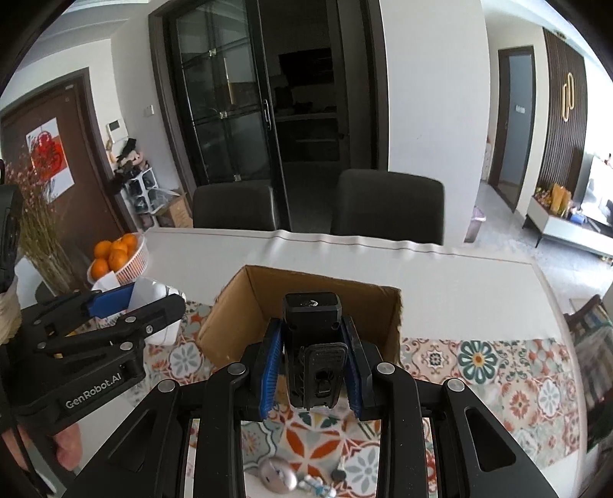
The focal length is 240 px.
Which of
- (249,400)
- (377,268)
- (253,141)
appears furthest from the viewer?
(253,141)

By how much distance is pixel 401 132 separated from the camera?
1.08 metres

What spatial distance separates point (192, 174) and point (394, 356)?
6.537 feet

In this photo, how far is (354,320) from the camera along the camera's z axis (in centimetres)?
35.0

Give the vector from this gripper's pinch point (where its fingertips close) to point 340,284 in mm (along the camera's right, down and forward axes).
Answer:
(38, -10, 180)

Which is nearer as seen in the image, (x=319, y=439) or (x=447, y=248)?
(x=319, y=439)

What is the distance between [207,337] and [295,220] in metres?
1.91

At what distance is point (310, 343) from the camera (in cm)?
10.1

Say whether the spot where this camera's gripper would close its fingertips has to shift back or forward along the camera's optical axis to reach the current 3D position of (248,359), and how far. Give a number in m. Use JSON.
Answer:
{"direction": "back", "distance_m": 0.044}

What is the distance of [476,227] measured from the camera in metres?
1.54

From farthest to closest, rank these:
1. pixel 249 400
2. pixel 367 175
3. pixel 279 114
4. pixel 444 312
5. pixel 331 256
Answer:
1. pixel 279 114
2. pixel 367 175
3. pixel 331 256
4. pixel 444 312
5. pixel 249 400

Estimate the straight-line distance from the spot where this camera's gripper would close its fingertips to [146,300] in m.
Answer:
0.12

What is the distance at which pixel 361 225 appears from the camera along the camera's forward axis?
2.535ft

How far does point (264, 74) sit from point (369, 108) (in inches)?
26.89

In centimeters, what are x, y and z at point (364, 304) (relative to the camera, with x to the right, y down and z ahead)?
(7.6, 5.6, 31.8)

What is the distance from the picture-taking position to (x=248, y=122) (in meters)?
1.36

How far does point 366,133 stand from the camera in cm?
131.6

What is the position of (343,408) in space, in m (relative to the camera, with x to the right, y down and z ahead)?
(0.040, 0.172, 0.241)

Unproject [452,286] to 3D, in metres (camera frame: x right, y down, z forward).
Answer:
(0.321, 0.051, 0.463)

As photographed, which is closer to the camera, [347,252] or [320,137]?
[347,252]

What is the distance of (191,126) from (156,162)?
0.48 m

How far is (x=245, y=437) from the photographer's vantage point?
0.28m

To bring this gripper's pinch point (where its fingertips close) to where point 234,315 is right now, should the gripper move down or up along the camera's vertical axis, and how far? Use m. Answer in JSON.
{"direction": "down", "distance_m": 0.040}

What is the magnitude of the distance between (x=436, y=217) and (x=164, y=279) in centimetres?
84.9

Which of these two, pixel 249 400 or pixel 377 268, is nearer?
pixel 249 400

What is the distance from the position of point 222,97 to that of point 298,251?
4.597ft

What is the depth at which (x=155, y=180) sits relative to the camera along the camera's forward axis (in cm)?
168.5
